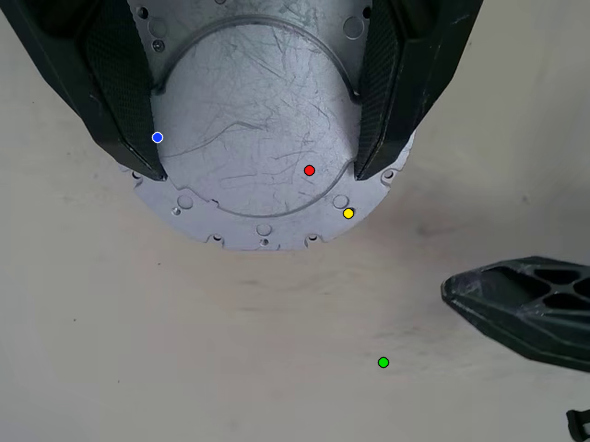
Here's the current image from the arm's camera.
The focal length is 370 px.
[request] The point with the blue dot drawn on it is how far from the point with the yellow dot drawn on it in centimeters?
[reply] 5.9 centimetres.
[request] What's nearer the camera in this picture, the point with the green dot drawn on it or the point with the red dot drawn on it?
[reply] The point with the red dot drawn on it.
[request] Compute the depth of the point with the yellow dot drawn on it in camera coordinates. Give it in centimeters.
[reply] 11.4 centimetres.
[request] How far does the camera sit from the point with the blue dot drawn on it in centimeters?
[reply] 9.7 centimetres.
